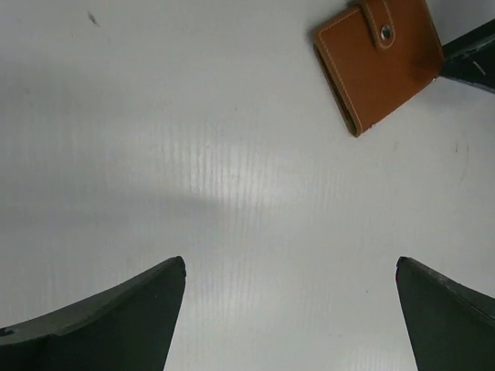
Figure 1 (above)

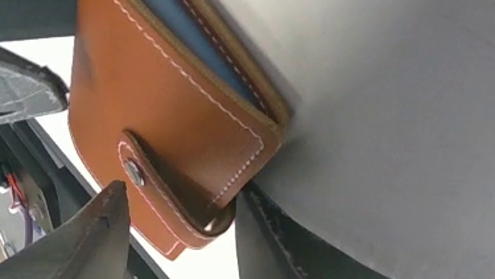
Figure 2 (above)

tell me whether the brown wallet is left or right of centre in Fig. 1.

Right.

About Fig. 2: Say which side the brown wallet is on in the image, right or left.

Left.

